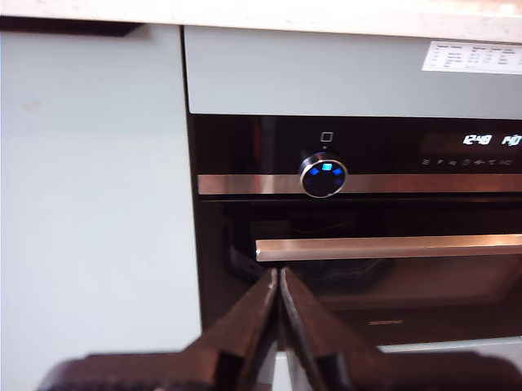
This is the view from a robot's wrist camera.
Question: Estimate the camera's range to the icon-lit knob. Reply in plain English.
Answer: Measured from the camera, the icon-lit knob is 0.355 m away.

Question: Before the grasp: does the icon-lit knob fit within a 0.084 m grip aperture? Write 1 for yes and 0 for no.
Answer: 1

